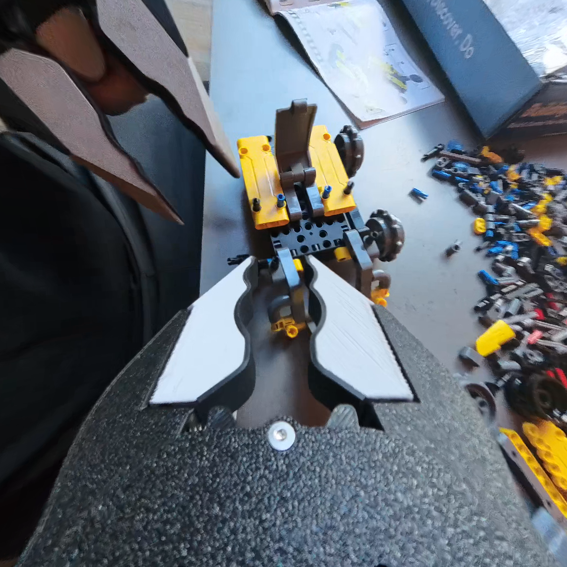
<question>Depth reading at the blue box at (x=475, y=61)? Reply in plain English.</question>
<answer>Somewhere near 24.4 cm.</answer>
<question>What's the range from the camera to the grey seat at (x=294, y=128)? Reply in plain English.</question>
<answer>Roughly 14.4 cm.</answer>
<question>Distance of the grey seat at (x=294, y=128) relative to the blue box at (x=475, y=61)? Reply in plain English.</question>
<answer>Just about 25.4 cm.</answer>
<question>Can you measure the surface at (x=153, y=362) to the model at (x=264, y=183)? Reply in plain English.</question>
<answer>That's roughly 13.3 cm.</answer>
